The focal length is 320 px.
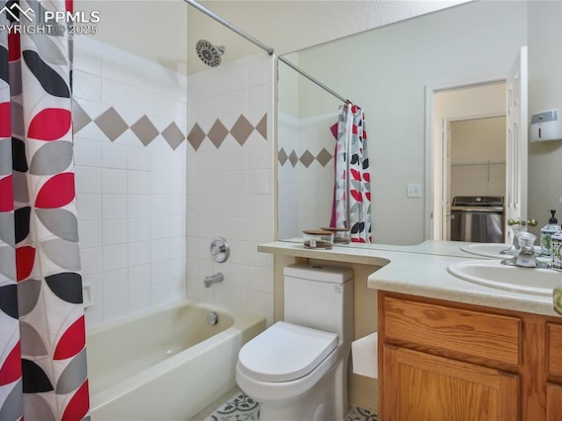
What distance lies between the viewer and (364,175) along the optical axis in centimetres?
176

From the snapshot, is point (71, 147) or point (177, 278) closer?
point (71, 147)

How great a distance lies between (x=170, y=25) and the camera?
227 centimetres

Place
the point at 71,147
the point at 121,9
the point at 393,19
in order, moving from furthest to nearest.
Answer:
the point at 121,9
the point at 393,19
the point at 71,147

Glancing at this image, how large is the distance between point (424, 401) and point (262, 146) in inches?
61.1

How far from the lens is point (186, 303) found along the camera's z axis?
227cm

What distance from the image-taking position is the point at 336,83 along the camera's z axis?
72.3 inches

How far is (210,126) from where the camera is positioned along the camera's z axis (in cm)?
226

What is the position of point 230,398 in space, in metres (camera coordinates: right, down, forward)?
(-0.28, 1.03, 1.75)

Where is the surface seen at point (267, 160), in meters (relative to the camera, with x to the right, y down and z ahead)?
(-0.08, -0.31, 2.01)

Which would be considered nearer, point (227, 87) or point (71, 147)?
point (71, 147)

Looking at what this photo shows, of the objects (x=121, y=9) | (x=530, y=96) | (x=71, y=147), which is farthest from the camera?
(x=121, y=9)

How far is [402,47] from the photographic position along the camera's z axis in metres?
1.60

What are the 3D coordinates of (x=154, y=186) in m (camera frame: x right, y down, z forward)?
(-0.84, -0.16, 2.18)

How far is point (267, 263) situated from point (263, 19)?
1553 millimetres

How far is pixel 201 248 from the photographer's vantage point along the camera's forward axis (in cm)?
231

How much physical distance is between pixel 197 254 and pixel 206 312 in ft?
1.37

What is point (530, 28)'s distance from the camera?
132 centimetres

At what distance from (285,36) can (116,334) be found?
6.72ft

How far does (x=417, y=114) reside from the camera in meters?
1.58

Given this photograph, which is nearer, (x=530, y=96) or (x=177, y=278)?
(x=530, y=96)

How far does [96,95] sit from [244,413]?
6.27 feet

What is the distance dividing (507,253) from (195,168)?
1.94m
